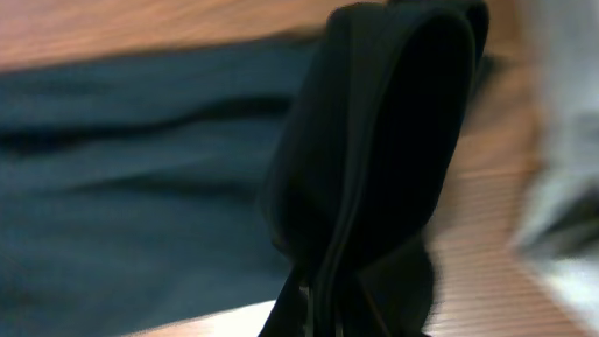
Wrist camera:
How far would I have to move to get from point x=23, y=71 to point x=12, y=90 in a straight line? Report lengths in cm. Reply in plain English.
Roughly 1.5cm.
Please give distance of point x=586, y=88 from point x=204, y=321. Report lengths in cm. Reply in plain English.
roughly 25.5cm
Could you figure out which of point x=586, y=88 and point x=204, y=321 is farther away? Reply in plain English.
That would be point x=204, y=321.
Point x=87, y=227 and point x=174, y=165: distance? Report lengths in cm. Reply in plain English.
Looks like 7.8cm.
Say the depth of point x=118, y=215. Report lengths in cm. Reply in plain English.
I'd estimate 25.3cm.
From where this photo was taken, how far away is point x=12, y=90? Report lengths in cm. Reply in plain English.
Looks like 25.4cm.
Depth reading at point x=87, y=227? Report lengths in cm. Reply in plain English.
25.9cm from the camera.
